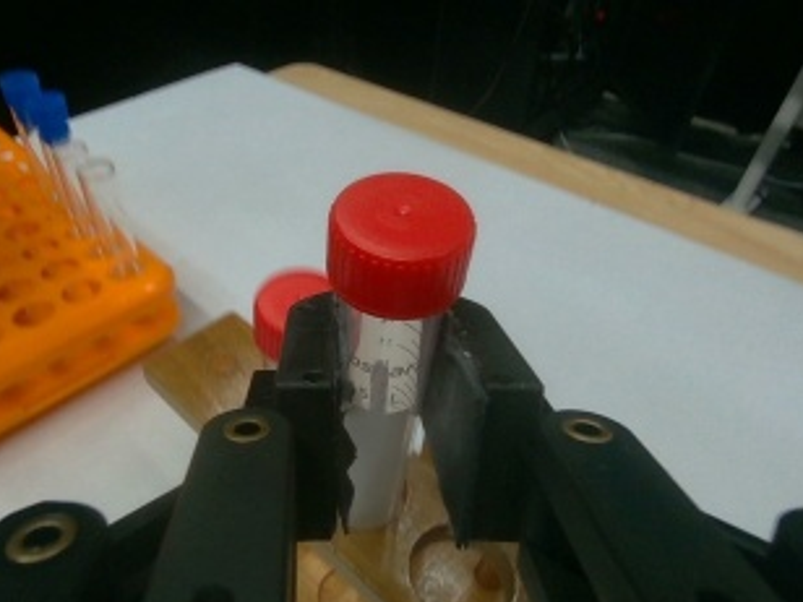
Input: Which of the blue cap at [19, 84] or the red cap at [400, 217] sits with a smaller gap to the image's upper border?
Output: the blue cap
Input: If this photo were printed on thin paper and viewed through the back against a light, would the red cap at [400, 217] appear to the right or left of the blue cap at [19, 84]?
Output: left
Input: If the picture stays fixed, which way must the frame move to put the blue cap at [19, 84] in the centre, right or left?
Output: left
